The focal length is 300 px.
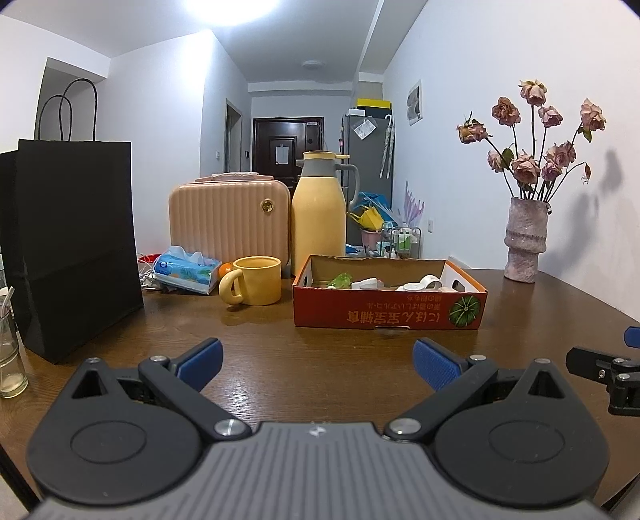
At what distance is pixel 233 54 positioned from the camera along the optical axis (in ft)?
9.830

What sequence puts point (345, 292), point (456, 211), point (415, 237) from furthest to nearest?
point (415, 237)
point (456, 211)
point (345, 292)

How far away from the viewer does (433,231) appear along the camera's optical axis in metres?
2.019

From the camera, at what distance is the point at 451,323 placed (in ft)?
1.516

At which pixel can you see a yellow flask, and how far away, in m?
[319,218], 0.696 m

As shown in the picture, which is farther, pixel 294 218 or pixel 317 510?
pixel 294 218

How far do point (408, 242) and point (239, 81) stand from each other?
3.425m

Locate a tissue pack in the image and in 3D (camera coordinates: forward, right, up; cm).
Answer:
[187, 270], at (58.7, -27.6, -0.7)

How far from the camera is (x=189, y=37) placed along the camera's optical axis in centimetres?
223.5

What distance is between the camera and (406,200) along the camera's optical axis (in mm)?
2658

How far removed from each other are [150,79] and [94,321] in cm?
319.3

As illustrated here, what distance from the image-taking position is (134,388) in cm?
7.9

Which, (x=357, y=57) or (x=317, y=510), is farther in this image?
(x=357, y=57)

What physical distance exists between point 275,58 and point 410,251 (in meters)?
3.068

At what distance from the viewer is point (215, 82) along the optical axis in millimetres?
2710

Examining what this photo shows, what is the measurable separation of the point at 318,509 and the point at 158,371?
0.067 metres

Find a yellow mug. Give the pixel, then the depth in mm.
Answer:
[253, 286], 552 mm

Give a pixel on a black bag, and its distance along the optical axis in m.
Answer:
[72, 240], 0.339 m

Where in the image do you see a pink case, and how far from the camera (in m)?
(230, 218), 0.680 m

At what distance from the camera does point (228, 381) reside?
335 millimetres

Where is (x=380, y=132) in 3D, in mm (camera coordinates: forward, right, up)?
(3008, 676, 1482)

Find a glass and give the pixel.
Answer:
(10, 360)

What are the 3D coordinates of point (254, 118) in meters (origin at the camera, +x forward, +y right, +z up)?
(4.470, -1.079, 2.480)
